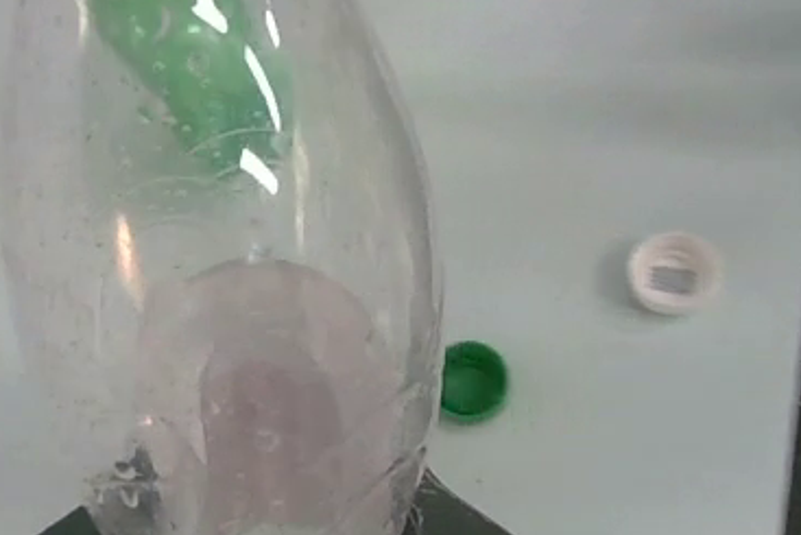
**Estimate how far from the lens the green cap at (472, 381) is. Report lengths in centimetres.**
32.5 centimetres

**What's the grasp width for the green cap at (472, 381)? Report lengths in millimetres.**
24 millimetres

